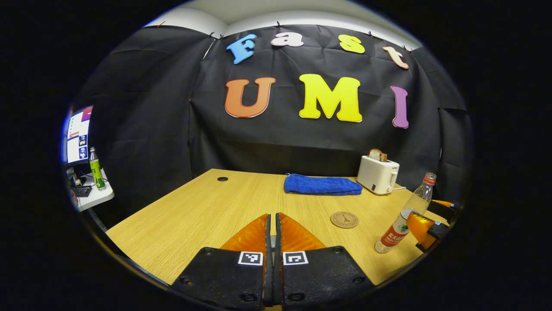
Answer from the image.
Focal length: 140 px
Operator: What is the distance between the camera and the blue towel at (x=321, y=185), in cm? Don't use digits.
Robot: fifty-three centimetres
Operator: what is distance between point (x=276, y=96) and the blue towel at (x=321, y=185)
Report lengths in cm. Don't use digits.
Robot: fifty-seven centimetres
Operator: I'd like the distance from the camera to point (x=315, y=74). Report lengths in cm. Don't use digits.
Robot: sixty-three centimetres
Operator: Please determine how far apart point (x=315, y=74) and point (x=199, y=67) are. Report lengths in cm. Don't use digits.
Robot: eighty-five centimetres
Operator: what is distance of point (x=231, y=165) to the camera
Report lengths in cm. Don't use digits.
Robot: seventy-eight centimetres
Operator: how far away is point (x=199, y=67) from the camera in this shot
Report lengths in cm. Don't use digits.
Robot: seventy-two centimetres
